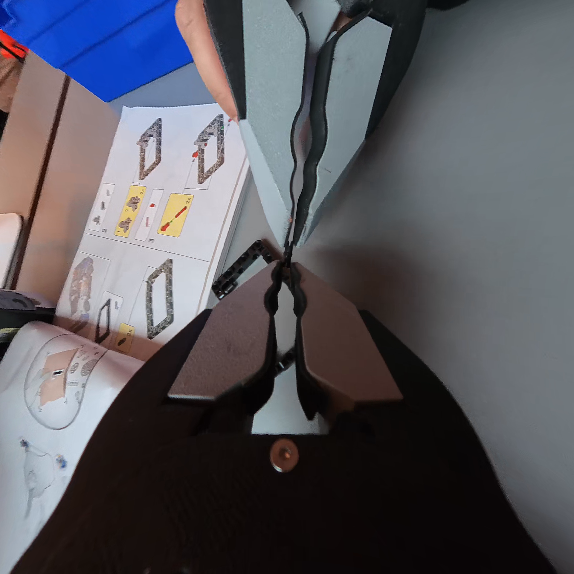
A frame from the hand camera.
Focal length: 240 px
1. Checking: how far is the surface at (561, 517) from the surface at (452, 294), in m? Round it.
0.11 meters
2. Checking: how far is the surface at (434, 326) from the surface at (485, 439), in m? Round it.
0.06 meters
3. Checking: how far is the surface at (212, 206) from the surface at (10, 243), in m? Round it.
0.34 meters
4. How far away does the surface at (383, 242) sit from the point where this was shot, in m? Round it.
0.16 meters
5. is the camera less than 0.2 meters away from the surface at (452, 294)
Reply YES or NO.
YES
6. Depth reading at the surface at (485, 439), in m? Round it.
0.12 meters
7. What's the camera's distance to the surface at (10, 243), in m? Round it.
0.33 meters
